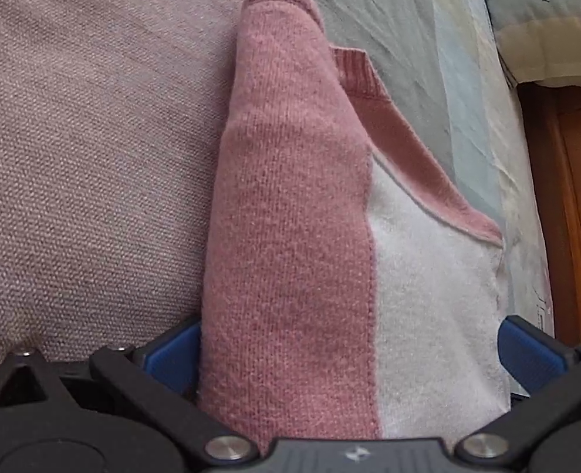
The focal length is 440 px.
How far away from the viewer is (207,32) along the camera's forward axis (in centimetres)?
16.9

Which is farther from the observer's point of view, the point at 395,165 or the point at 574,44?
the point at 574,44

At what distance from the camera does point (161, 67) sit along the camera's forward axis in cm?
14.9

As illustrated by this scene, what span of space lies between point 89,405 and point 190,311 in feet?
0.189

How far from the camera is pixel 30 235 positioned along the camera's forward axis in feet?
0.350

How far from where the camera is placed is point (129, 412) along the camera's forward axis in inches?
3.15

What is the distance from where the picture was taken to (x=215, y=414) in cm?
11.8

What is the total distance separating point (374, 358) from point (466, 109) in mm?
401

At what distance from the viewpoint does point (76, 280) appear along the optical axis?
11.5 centimetres

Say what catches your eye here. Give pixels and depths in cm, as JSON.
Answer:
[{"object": "bed cover", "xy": [39, 113], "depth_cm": 11.2}, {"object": "pink-and-white sweater", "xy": [303, 242], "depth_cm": 13.2}]

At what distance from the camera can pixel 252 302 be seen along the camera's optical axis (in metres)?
0.124

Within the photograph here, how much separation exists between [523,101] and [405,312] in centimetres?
85.4

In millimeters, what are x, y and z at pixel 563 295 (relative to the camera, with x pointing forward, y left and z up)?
(692, -499, -117)

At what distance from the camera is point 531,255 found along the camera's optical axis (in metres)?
0.588

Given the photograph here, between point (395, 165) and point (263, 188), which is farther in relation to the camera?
point (395, 165)

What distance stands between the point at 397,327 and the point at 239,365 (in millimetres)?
65

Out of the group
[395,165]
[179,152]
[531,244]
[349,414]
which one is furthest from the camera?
[531,244]

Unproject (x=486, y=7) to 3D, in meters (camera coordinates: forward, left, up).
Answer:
(0.732, -0.383, 0.466)
